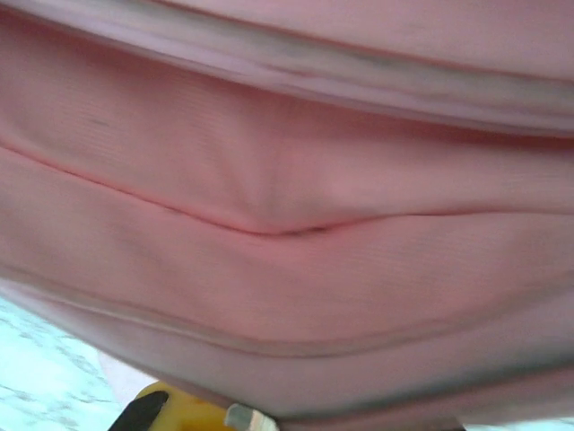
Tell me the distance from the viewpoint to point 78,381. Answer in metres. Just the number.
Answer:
0.224
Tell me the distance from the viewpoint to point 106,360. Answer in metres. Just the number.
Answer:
0.209
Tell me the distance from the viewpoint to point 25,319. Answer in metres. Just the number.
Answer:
0.215
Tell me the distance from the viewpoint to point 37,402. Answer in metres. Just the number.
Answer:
0.242
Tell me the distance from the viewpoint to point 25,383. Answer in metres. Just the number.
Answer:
0.238
